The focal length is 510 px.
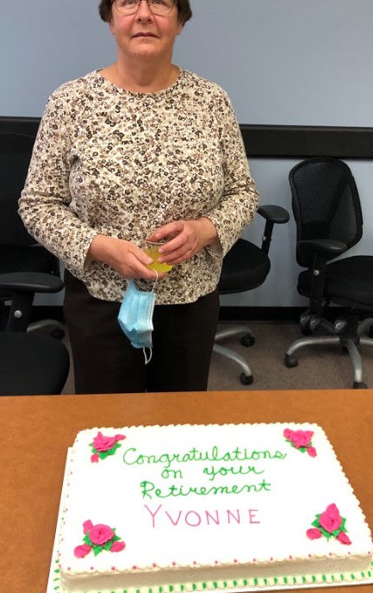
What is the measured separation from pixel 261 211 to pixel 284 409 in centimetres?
157

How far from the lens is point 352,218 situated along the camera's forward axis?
8.69 feet

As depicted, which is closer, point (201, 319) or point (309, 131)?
point (201, 319)

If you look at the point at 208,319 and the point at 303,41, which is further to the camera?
the point at 303,41

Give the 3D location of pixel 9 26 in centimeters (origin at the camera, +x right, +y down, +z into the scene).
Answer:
(-80, -123, 227)

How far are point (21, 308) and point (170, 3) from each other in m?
1.02

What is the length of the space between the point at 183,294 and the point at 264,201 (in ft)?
5.32

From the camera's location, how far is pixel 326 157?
260 centimetres

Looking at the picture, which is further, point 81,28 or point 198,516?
point 81,28

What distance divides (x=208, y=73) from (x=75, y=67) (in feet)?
2.08

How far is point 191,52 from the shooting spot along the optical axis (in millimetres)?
2391

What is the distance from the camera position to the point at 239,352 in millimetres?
2784

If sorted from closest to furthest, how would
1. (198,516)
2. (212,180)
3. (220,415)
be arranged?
(198,516) < (220,415) < (212,180)

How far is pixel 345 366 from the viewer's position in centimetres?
269

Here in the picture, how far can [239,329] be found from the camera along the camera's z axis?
280 centimetres

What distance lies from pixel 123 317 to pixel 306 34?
6.41 ft

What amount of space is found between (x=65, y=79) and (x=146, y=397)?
1.88 metres

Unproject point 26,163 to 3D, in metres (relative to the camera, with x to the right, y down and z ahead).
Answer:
(-0.74, -0.61, 2.33)

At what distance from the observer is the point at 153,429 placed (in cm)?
93

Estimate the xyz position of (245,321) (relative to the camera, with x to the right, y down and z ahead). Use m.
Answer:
(0.35, 0.15, 3.06)

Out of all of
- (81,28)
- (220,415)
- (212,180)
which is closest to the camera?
(220,415)

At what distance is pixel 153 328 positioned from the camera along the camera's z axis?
4.31 ft

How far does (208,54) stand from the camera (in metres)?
2.40
